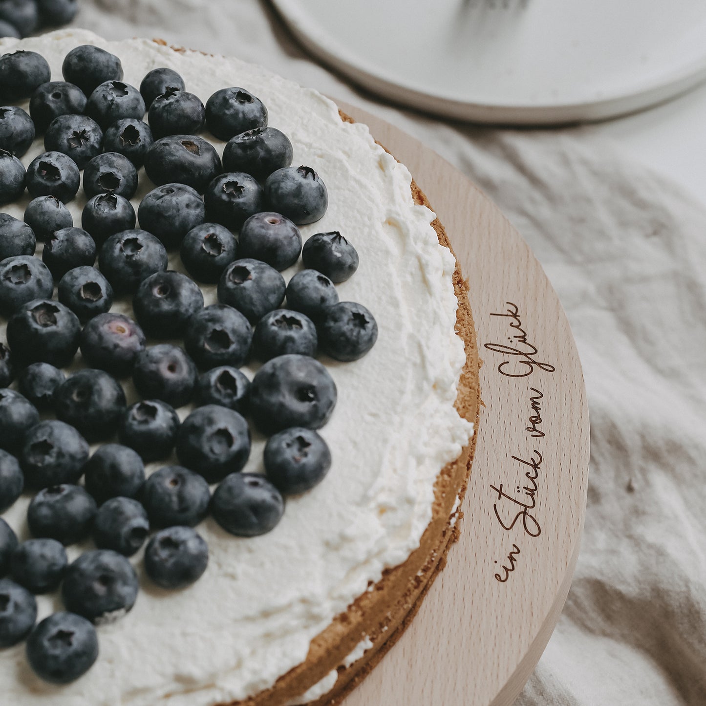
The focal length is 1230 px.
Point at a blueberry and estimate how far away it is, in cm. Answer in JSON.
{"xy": [291, 394], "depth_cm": 28.0}
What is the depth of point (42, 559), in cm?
26.0
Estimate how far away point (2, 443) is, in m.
0.28
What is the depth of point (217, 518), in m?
0.27
